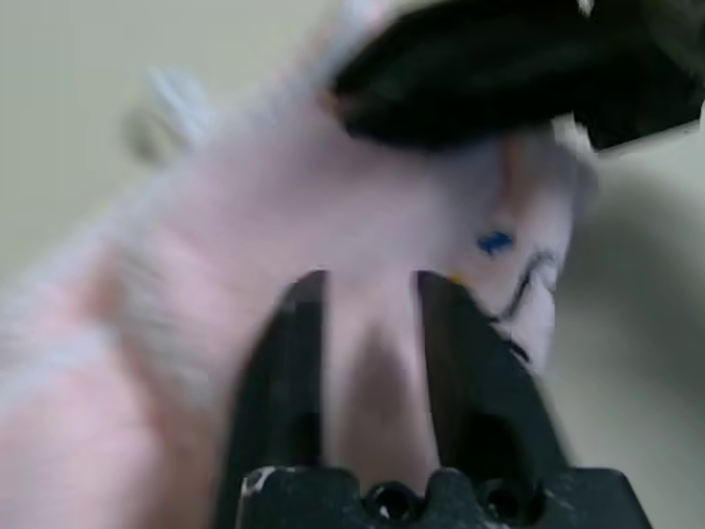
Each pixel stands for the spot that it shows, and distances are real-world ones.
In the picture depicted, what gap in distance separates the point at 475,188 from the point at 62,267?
0.470ft

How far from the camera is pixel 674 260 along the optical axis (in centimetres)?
20.5

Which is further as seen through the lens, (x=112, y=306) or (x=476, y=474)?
(x=112, y=306)

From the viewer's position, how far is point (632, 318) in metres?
0.186

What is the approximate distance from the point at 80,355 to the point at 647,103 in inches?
7.53

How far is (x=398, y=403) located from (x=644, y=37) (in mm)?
126

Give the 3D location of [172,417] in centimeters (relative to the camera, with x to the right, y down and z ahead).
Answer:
(-5.4, 4.5, 15.7)

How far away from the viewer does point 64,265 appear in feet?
0.536

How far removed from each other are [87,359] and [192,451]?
0.157ft

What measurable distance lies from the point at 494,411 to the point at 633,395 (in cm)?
9.0

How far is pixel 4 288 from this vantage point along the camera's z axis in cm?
15.6

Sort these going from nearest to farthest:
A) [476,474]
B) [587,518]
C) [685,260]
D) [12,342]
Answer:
[587,518] → [476,474] → [12,342] → [685,260]

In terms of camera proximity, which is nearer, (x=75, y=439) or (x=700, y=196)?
(x=75, y=439)

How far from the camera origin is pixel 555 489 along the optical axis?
77 millimetres

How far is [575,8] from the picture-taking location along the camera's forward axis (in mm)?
157

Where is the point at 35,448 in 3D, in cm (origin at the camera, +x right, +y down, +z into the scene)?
(-9.0, 5.2, 14.8)

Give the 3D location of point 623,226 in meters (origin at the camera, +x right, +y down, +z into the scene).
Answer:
(0.106, -0.015, 0.211)

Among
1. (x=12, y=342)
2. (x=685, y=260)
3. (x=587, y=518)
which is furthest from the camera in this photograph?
(x=685, y=260)

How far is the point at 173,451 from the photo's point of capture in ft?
0.499

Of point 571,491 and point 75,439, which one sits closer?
point 571,491

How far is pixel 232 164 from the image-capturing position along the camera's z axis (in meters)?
0.201

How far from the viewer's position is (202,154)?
19.8 centimetres

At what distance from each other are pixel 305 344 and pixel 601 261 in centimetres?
12.7
